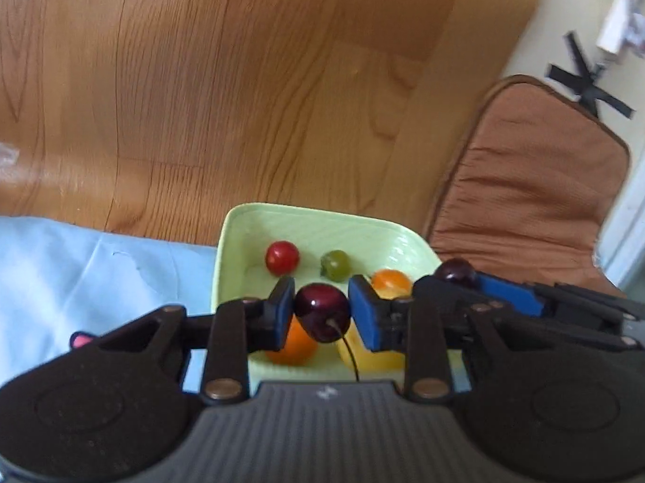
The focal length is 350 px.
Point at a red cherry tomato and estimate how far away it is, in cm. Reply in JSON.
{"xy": [282, 255], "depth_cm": 27.2}
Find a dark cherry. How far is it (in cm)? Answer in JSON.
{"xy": [322, 306], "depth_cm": 12.8}
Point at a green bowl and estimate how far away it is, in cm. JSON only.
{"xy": [377, 245], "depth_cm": 31.0}
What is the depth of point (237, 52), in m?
0.252
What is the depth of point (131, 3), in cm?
21.1
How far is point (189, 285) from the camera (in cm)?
24.2
